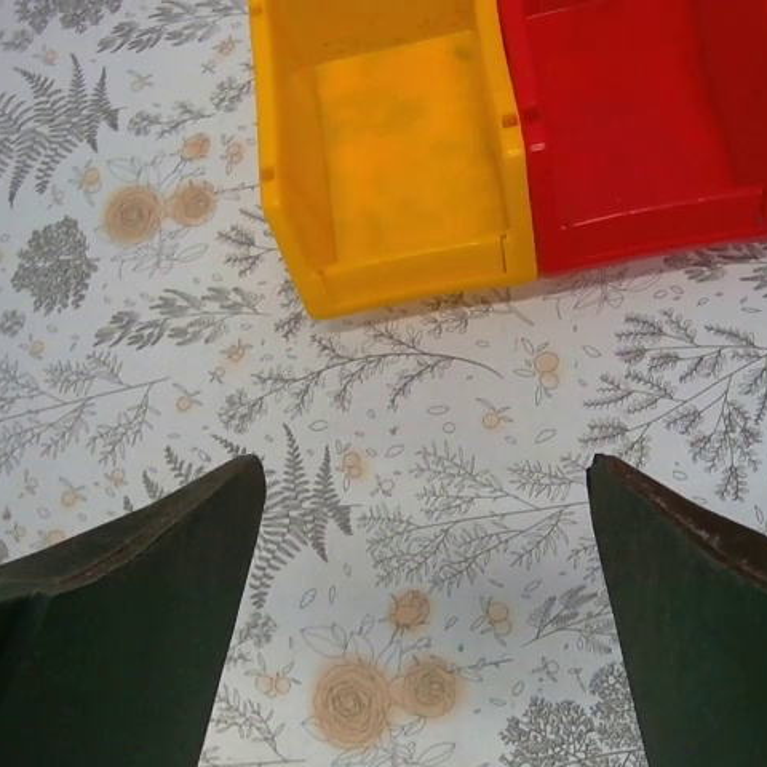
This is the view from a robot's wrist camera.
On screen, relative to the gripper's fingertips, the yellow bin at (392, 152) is higher.
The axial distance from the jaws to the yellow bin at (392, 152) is 10.2 inches.
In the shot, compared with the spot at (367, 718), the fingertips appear higher.
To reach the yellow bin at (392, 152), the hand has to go left.
